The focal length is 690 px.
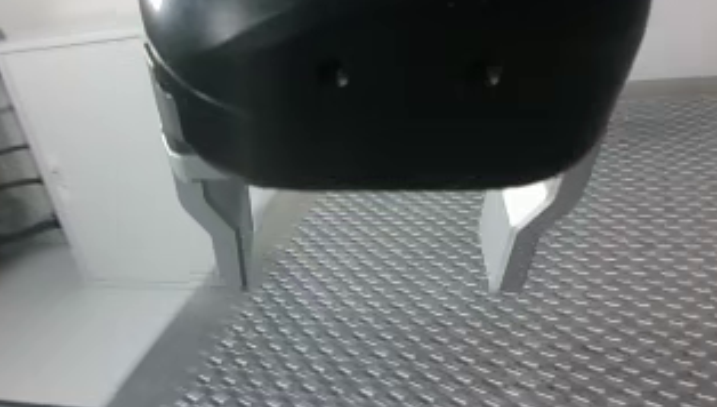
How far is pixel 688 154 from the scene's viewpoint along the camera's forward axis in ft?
2.278

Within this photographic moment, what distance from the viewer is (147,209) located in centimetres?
180.4

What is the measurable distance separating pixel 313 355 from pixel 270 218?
0.766ft

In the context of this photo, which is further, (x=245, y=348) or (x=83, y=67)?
(x=83, y=67)

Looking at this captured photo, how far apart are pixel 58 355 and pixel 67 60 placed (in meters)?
0.736

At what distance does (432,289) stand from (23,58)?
4.789 ft

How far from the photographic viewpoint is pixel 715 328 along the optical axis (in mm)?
467

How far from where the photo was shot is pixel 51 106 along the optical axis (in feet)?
5.596

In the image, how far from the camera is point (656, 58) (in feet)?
4.336

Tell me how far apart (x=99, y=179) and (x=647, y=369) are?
63.37 inches

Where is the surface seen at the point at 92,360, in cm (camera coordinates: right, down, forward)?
(-66.6, 39.1, 168.4)

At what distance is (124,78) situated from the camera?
161.6cm

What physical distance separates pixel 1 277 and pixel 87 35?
963 millimetres

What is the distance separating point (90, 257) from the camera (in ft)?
6.365

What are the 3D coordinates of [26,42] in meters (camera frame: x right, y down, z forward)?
(-0.791, -0.383, 1.646)

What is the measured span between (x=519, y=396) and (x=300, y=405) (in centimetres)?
14.0

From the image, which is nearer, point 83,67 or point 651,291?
point 651,291

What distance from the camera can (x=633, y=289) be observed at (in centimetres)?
51.5

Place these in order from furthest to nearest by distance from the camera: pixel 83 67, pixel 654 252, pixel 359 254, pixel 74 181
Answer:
pixel 74 181 → pixel 83 67 → pixel 359 254 → pixel 654 252

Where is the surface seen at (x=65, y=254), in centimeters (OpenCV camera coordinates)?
(-95.6, 16.6, 220.9)

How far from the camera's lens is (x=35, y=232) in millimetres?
2187

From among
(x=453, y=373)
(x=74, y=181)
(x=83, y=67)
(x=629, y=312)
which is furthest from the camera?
(x=74, y=181)
